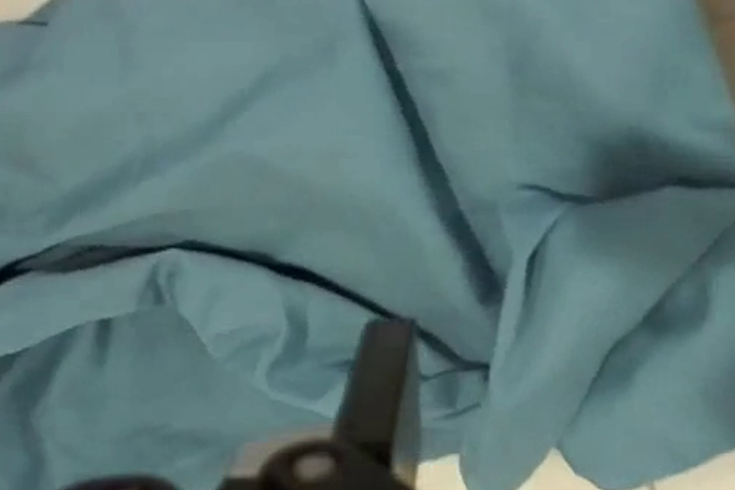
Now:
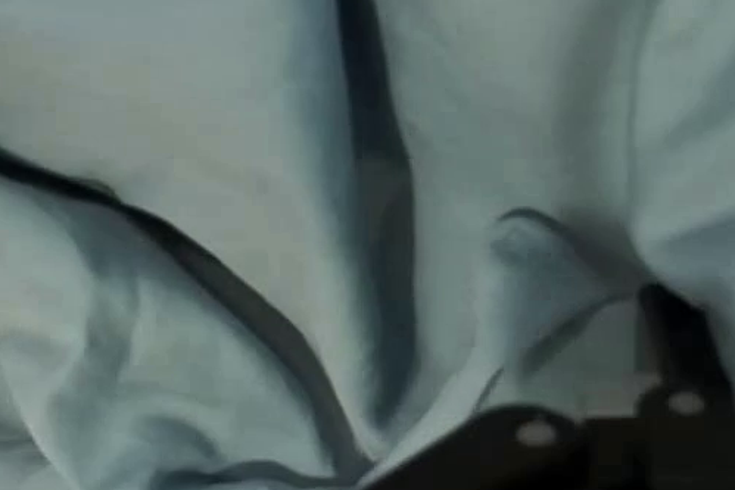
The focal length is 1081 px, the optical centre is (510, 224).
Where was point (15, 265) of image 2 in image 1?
[226, 307]
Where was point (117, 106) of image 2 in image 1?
[276, 208]
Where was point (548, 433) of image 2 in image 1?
on the gripper
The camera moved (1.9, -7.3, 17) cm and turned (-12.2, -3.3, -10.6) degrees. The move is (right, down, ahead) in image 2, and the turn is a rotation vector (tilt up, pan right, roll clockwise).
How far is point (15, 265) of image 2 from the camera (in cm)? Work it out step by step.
In image 1: (226, 307)
Lens distortion: small
Corrected for the turn = (226, 307) rotated by (12.2, 3.3, 10.6) degrees = (300, 29)
Disparity in x = 300 - 15 = 285 px
Pixels from centre = 300 - 510 = -210 px
Depth = (focal length × move right - pixels from centre × move ahead) / disparity = (1081 × 1.9 - (-210) × 17) / 285 = (2053.9 - (-3570)) / 285 = 5623.9 / 285 = 19.7 cm
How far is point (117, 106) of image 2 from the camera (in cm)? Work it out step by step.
In image 1: (276, 208)
Lens distortion: small
Corrected for the turn = (276, 208) rotated by (12.2, 3.3, 10.6) degrees = (363, -62)
Disparity in x = 363 - 117 = 246 px
Pixels from centre = 363 - 510 = -147 px
Depth = (focal length × move right - pixels from centre × move ahead) / disparity = (1081 × 1.9 - (-147) × 17) / 246 = (2053.9 - (-2499)) / 246 = 4552.9 / 246 = 18.5 cm
